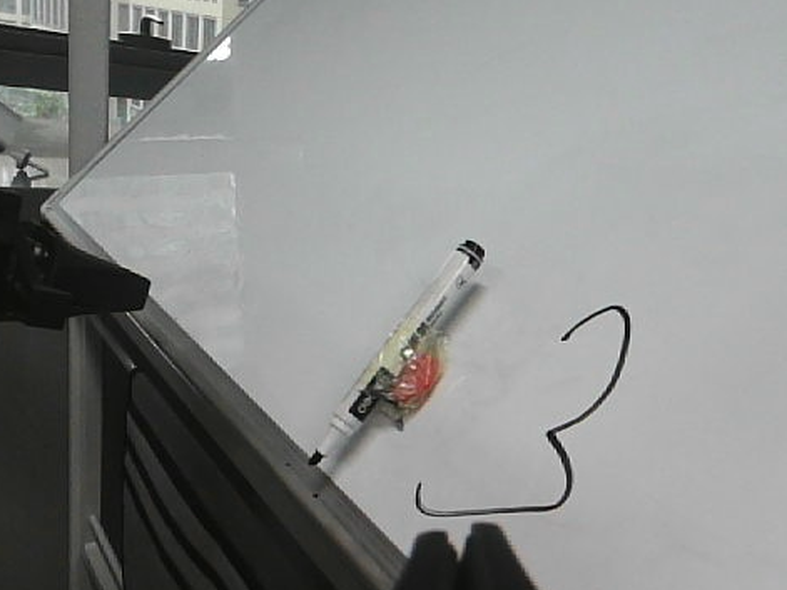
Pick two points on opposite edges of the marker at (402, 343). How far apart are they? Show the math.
Actual size ~ 13.9 cm
Endpoints: (313, 464), (477, 244)
Size in pixels = sqrt((477 - 313)**2 + (464 - 244)**2) = 274 px
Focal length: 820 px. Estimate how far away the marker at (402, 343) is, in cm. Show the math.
Distance from the camera = focal length * actual size / size in pixels = 820 * 13.9 / 274 = 41.6 cm
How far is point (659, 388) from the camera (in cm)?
34.0
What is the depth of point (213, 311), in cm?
57.5
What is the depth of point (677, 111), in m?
0.43
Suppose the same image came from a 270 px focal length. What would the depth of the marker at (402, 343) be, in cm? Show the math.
Distance from the camera = focal length * actual size / size in pixels = 270 * 13.9 / 274 = 13.7 cm
